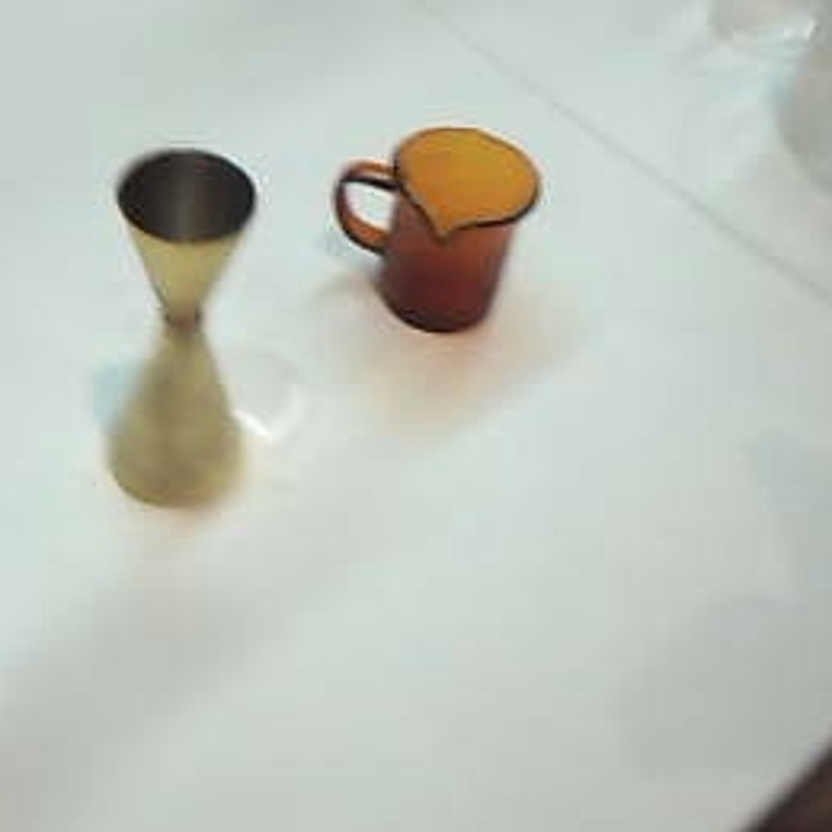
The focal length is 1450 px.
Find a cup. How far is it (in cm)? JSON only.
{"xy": [462, 187], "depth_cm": 57.9}
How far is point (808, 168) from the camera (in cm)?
68.4
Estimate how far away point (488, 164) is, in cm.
57.5
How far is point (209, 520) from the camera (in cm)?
51.9
